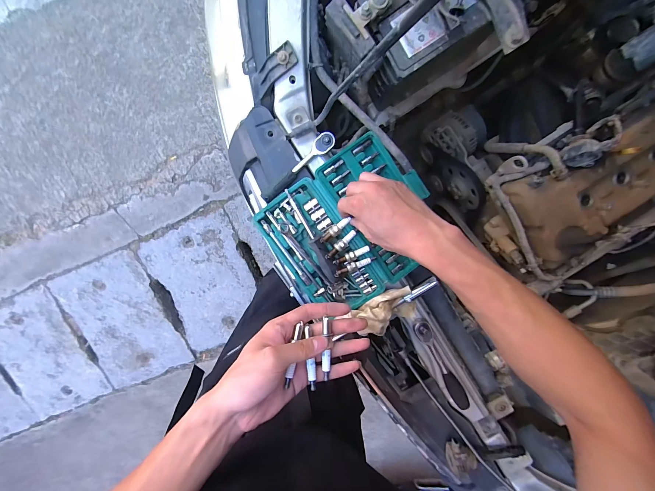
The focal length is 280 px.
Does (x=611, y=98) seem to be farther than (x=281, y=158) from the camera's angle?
Yes

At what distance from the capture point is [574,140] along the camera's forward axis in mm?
530

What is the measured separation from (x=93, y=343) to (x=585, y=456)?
2127 mm

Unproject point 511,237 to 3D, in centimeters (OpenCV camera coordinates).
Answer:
(42.9, -1.8, 65.1)

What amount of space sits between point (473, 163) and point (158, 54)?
5.024 ft

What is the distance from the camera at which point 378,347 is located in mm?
569

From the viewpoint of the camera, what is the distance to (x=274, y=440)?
0.389 meters

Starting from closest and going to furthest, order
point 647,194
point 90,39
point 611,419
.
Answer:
point 611,419, point 647,194, point 90,39

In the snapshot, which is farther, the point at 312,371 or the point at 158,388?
the point at 158,388

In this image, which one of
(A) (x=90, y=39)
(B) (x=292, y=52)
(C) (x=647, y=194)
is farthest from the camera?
(A) (x=90, y=39)

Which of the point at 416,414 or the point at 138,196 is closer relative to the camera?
the point at 416,414

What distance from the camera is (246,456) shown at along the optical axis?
36.2 centimetres

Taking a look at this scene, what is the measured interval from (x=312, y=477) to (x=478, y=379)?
1.427ft

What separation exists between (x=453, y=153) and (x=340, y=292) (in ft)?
1.802

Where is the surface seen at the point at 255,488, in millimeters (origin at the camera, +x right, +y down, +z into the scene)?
(-78, 266, 305)

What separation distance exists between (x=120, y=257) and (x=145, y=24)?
1.171m

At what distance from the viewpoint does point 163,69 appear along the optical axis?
1.359m

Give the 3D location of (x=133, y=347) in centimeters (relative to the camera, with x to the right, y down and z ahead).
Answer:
(-112.0, 58.8, 160.6)

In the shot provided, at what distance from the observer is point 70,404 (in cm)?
171.4

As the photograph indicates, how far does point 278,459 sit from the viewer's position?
0.347m

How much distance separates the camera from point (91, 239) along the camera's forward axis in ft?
4.925

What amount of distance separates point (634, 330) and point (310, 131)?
94.5cm

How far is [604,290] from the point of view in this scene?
0.712 metres
